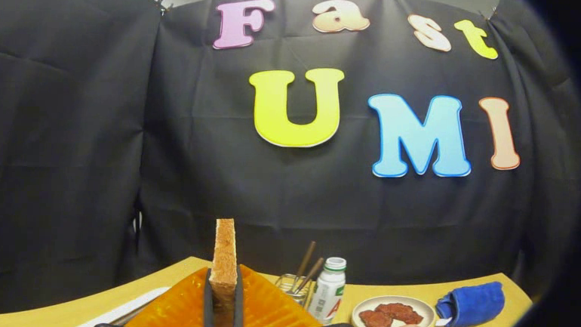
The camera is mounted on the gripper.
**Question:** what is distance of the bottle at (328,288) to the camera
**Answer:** Along the camera's viewing axis, the bottle at (328,288) is 36.6 cm out.

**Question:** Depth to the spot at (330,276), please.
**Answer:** Relative to the camera, the spot at (330,276) sits at a depth of 37.5 cm.

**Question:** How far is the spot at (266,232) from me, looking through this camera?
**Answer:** Relative to the camera, the spot at (266,232) sits at a depth of 70.9 cm.

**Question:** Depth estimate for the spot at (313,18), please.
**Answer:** Looking through the camera, the spot at (313,18) is about 78.1 cm away.

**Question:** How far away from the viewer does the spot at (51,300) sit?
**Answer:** The spot at (51,300) lies at roughly 35.4 cm from the camera.

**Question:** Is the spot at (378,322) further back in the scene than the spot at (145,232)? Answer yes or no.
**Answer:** no

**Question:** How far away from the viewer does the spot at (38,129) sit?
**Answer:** The photo places the spot at (38,129) at a depth of 39.3 cm.

